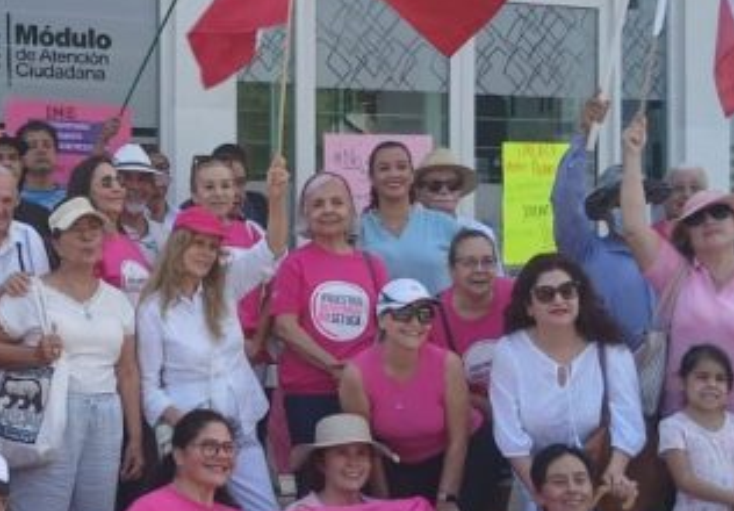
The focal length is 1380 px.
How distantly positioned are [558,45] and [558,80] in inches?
9.4

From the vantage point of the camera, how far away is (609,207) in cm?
619

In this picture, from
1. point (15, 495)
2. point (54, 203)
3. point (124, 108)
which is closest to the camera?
point (15, 495)

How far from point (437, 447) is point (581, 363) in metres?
0.66

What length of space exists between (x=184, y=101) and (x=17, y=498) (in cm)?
368

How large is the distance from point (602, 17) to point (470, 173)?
3.46 m

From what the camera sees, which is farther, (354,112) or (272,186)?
(354,112)

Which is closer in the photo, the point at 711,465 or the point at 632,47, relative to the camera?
the point at 711,465

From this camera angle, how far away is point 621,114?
9998mm

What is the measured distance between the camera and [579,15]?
9.81 m

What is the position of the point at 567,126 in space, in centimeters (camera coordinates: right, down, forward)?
(137, -88, 976)

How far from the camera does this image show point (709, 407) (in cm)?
549

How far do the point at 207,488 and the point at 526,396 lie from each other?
1288 mm

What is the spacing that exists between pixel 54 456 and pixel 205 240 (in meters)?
1.05

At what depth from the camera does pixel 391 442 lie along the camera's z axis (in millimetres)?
5532

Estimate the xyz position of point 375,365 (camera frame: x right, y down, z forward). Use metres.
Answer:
(0.03, 0.44, 5.54)

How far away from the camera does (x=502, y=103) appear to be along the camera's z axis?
31.3 feet

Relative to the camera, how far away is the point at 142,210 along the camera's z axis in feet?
21.3

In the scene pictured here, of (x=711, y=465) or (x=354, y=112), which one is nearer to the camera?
(x=711, y=465)

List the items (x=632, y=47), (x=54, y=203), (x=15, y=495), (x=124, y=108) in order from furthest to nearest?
(x=632, y=47) > (x=124, y=108) > (x=54, y=203) > (x=15, y=495)

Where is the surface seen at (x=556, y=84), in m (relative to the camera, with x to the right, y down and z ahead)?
(1.28, -1.16, 9.71)

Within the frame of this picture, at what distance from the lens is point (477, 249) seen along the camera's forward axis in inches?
231

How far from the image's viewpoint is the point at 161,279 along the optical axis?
5.49 metres
